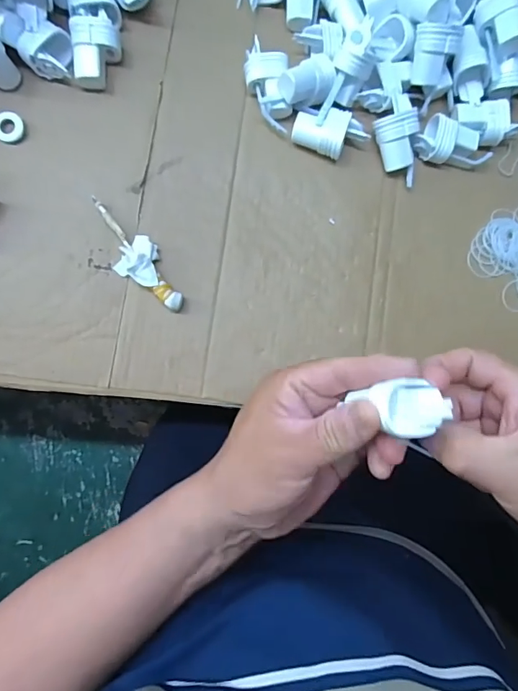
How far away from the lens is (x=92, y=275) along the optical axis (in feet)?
1.17

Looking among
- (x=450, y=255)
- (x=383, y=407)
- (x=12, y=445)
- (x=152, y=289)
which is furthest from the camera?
(x=12, y=445)

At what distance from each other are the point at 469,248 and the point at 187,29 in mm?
310

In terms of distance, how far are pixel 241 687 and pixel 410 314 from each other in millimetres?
292

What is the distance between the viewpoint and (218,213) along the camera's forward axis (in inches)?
14.56

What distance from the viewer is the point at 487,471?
224mm

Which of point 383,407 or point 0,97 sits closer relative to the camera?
point 383,407

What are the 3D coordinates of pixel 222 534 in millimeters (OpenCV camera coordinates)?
(-22, 116, 275)

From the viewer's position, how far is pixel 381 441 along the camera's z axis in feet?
0.81

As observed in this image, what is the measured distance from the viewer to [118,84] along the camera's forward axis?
367 millimetres

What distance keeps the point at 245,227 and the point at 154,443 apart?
30.7 cm

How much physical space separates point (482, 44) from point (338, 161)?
0.15m

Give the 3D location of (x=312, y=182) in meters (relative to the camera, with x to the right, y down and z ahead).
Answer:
(0.047, -0.142, 0.377)

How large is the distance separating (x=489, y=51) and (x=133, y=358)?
0.39 meters

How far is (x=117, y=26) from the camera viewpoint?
0.35 m

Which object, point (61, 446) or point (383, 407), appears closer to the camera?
point (383, 407)

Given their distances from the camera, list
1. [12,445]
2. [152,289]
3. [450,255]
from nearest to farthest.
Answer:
[152,289] < [450,255] < [12,445]

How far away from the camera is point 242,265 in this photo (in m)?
0.37

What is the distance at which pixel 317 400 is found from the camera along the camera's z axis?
266 mm

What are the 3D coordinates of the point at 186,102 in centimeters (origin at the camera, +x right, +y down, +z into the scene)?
(-6.1, -20.6, 37.1)

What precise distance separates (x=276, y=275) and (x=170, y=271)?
8.6cm

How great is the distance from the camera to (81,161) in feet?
1.17

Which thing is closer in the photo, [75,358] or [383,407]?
[383,407]
